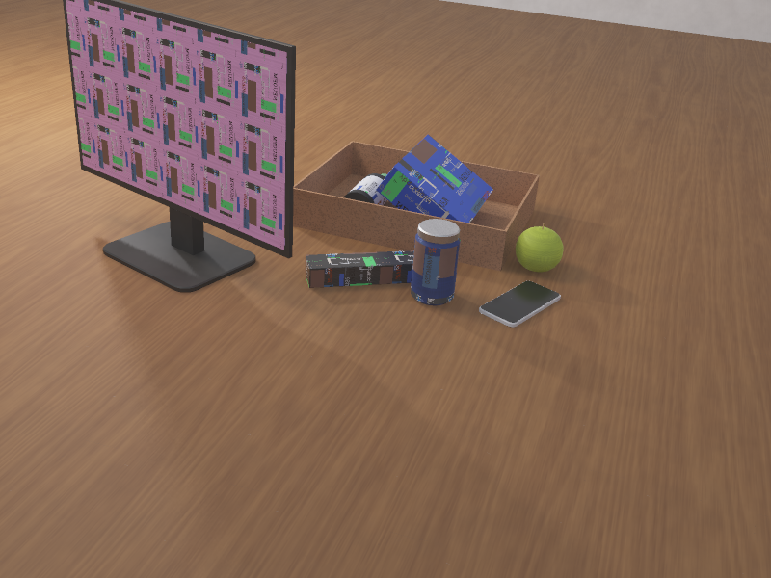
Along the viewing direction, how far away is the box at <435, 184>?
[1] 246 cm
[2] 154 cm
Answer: [2] 154 cm
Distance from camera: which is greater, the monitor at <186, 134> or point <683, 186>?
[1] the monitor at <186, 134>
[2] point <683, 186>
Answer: [2] point <683, 186>
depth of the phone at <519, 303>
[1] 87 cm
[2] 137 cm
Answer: [2] 137 cm
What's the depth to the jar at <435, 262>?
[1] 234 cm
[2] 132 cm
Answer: [2] 132 cm
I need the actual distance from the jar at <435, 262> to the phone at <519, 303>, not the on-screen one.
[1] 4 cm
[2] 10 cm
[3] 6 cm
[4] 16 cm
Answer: [4] 16 cm
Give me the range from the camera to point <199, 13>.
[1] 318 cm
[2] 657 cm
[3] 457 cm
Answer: [1] 318 cm
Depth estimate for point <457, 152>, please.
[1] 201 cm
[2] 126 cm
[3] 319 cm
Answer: [1] 201 cm
